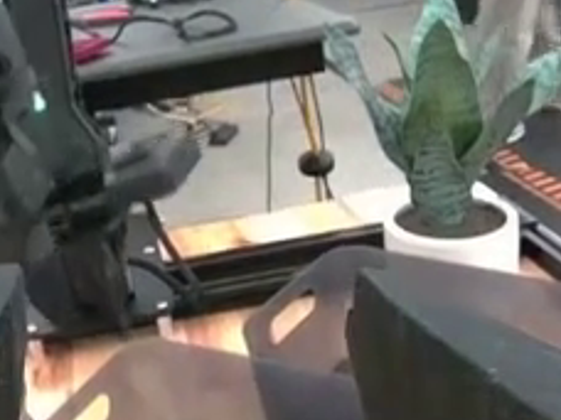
[INFO] the spot at <446, 57> depth value: 0.541 m
[INFO] depth reading for the spot at <271, 315>: 0.523 m
[INFO] the spot at <446, 57> / the spot at <67, 362> distance: 0.354 m
[INFO] greater camera distance (the spot at <230, 23>, the spot at <141, 241>): the spot at <230, 23>
[INFO] camera depth of the spot at <67, 362>: 0.608 m
[INFO] measured depth of the spot at <311, 8>: 1.125 m
